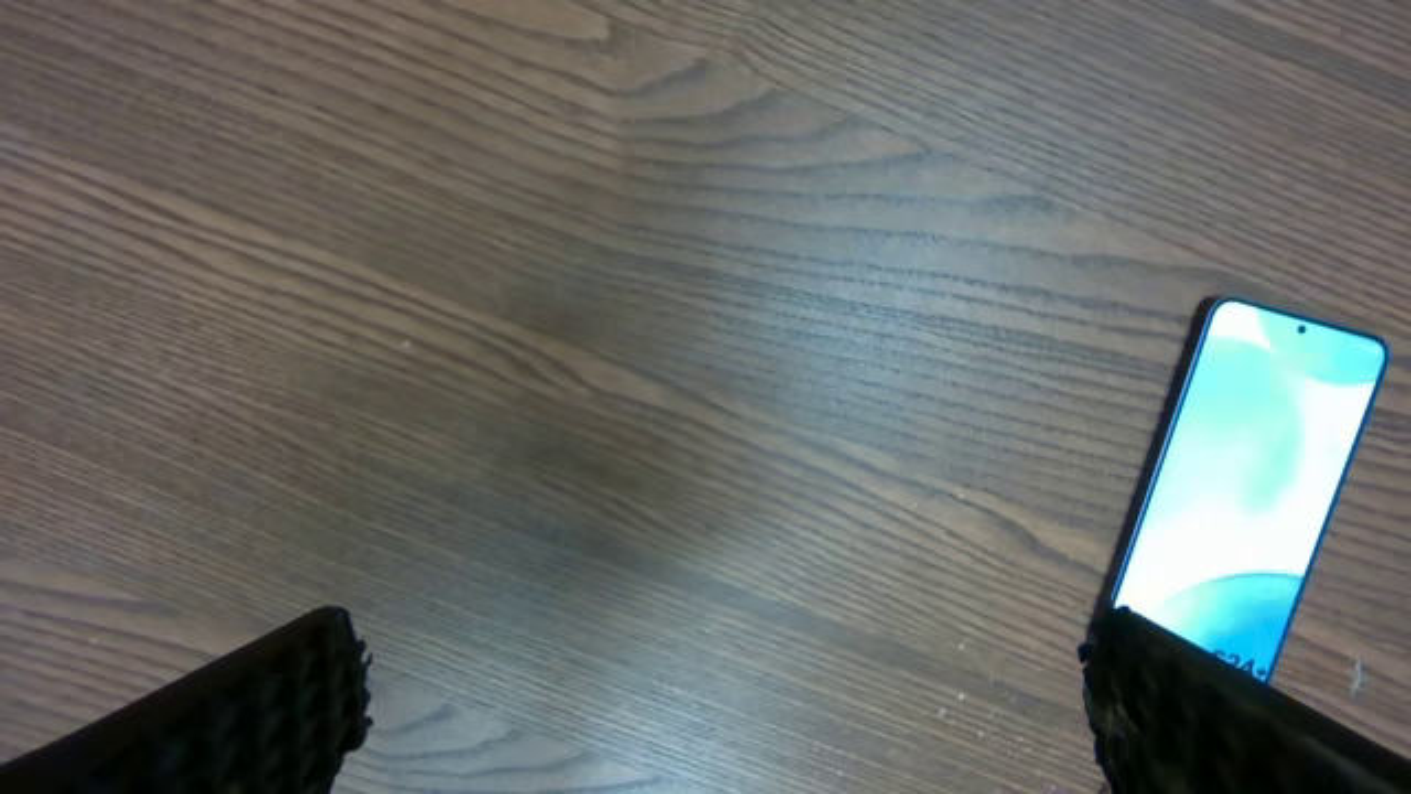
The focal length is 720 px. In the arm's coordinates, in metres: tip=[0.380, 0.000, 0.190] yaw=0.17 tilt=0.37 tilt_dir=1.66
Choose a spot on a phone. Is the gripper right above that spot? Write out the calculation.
Phone: at (1282, 373)
Where the gripper would land: (688, 439)
Error right in the image ≈ 0.236 m
Error up in the image ≈ 0.029 m
Image right, in the arm's axes = (cos(yaw), sin(yaw)) = (cos(0.17), sin(0.17)) = (0.986, 0.169)
Image up, in the arm's axes = (-sin(yaw), cos(yaw)) = (-0.169, 0.986)
Move = error right · image right + error up · image up = 0.236 · (0.986, 0.169) + 0.029 · (-0.169, 0.986) = (0.228, 0.068) m
Target = tip + move = (0.380, 0.000) + (0.228, 0.068) = (0.608, 0.068) m
Length of the move = √(0.228² + 0.068²) = 0.238 m
Lined up (within 0.02 m)? 0.238 ≥ 0.02, so no
